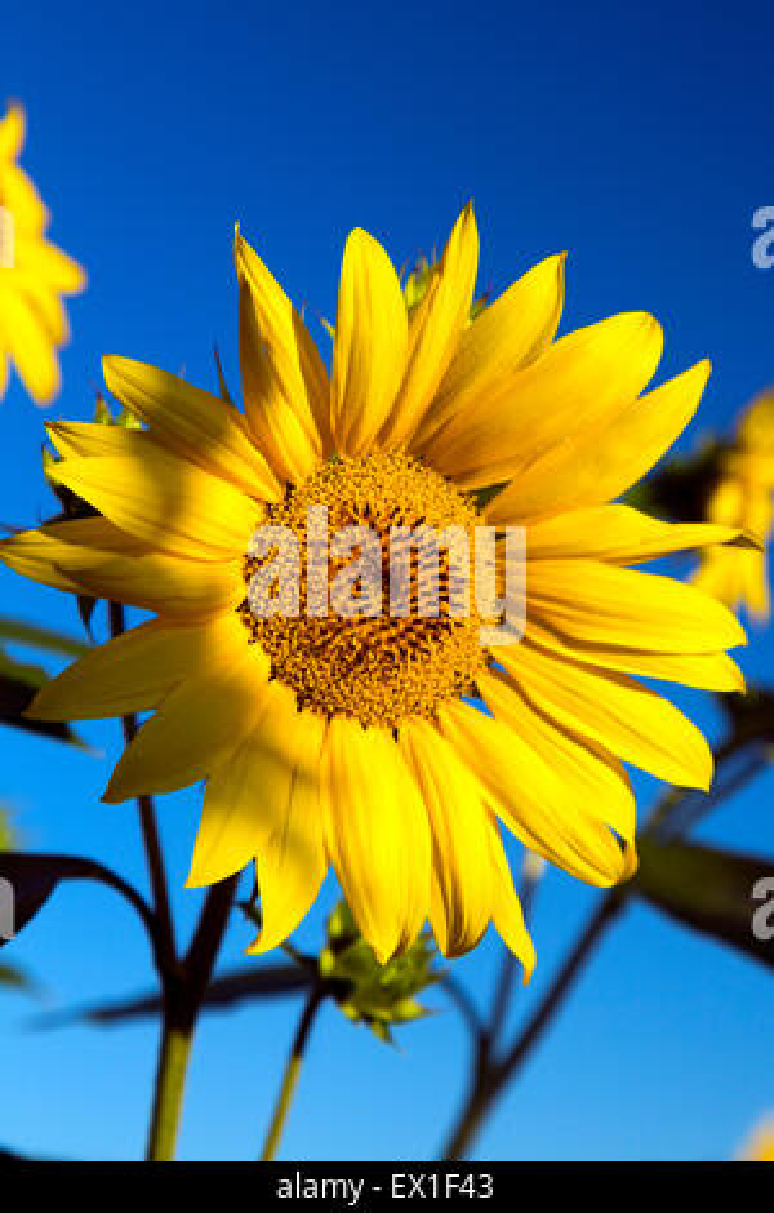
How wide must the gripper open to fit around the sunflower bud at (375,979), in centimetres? ~2.5 cm
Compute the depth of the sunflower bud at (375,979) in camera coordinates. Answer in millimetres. ~414 mm
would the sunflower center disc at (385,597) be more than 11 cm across No
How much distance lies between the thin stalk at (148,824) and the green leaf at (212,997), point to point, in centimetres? ~12.8 cm
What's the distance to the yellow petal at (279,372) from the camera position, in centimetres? ~34.4 cm
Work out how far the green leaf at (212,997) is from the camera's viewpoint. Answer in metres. ~0.501 m
